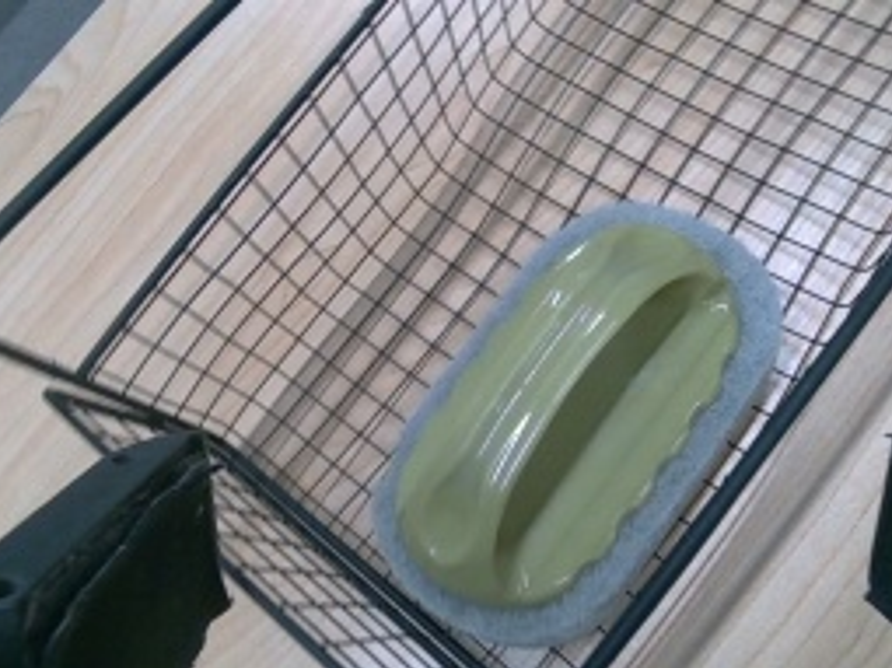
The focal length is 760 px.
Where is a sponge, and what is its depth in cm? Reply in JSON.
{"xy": [526, 589], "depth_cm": 19.5}
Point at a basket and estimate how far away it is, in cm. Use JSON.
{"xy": [799, 117], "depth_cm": 24.2}
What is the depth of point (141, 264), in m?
0.298
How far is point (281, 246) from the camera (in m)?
0.280
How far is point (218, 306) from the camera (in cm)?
28.0
